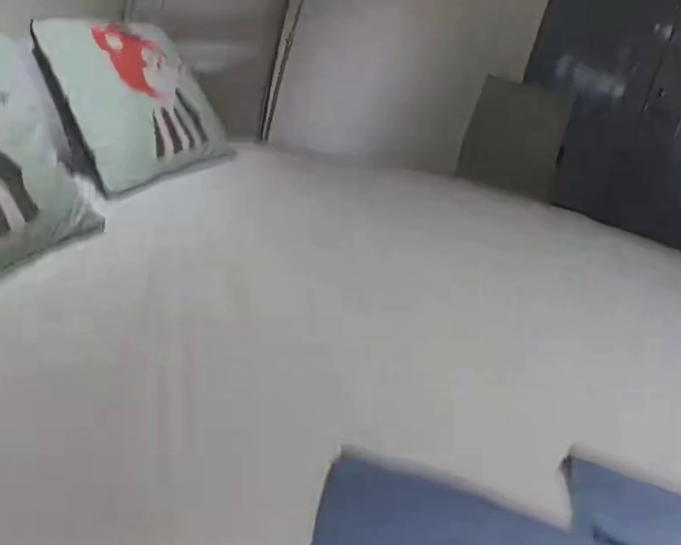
Question: From the camera's point of view, is the spot at pixel column 444, row 495 more than 100 millimeters away? Return a boolean.
Answer: True

Question: Between the spot at pixel column 324, row 395 and the spot at pixel column 217, row 167, what's the distance, in mm? No need to be exact.
Answer: 807 millimeters

Question: Please report the distance between the lens and the spot at pixel column 324, row 395. (in mm) No need to be exact.
Answer: 424 millimeters

